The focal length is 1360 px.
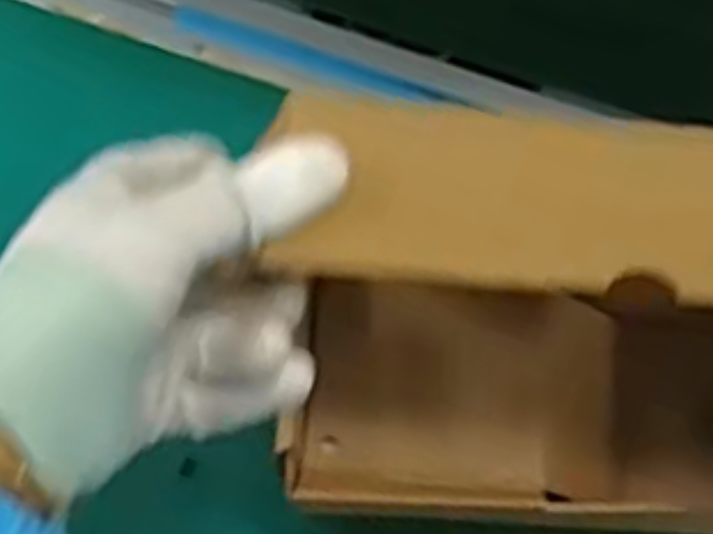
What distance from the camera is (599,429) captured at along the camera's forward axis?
53.8 cm

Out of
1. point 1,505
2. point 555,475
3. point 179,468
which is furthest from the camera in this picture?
point 179,468

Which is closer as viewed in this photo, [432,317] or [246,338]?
[246,338]

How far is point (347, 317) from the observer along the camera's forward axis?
1.713 ft

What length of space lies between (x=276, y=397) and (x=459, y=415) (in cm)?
11.6

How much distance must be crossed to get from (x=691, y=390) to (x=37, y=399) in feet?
1.004

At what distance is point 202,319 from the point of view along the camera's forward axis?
415 millimetres

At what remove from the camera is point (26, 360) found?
341 mm

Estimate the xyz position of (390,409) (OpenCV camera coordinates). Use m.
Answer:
(0.013, 0.053, 0.509)

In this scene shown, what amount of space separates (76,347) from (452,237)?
0.363 ft

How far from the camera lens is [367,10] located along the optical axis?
1265 millimetres

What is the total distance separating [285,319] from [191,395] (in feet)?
0.139

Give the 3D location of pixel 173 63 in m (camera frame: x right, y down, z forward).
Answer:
(-0.086, -0.096, 0.646)

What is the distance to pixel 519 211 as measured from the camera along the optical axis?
39.0 centimetres

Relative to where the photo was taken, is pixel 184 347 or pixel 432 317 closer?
pixel 184 347

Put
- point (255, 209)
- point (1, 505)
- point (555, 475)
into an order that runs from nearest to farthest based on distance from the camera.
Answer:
point (1, 505)
point (255, 209)
point (555, 475)

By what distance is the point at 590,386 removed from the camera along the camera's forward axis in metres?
0.543

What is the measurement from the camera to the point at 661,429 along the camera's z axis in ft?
1.807

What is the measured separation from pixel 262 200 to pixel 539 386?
182 mm

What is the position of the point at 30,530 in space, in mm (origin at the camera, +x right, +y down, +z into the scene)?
(-81, 66, 348)

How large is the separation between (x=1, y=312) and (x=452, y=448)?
0.203m

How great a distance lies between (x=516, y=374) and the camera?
1.692ft

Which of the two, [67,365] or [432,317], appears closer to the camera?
[67,365]
